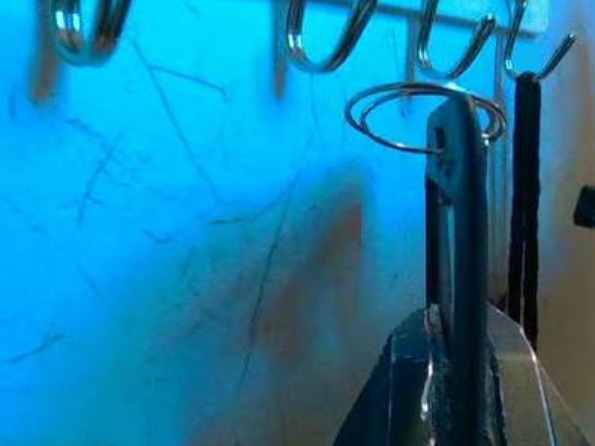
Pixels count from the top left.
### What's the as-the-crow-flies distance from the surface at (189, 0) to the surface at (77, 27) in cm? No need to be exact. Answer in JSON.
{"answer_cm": 2}

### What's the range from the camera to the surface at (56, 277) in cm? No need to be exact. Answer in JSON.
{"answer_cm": 9}

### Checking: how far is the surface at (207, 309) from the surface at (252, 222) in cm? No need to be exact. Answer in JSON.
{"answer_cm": 2}

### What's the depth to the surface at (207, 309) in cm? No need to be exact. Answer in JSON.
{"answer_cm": 11}

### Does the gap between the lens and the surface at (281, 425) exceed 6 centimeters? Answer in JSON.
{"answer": true}

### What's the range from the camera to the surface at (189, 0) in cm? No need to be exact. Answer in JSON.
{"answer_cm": 10}

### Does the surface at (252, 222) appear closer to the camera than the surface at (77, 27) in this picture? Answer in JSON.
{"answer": false}

